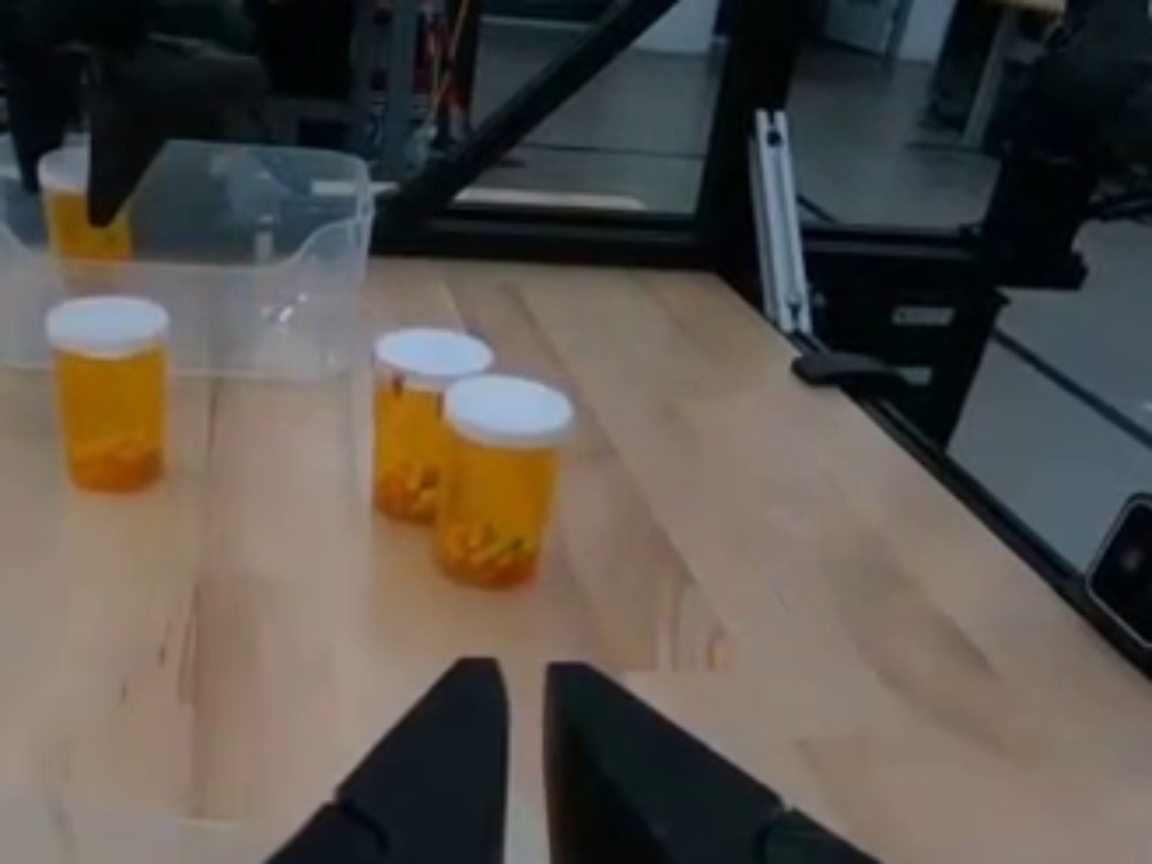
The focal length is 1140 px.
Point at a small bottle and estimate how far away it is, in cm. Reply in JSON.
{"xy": [509, 414], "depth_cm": 39.4}
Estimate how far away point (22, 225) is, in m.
0.56
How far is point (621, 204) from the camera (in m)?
0.80
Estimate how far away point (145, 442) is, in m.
0.45
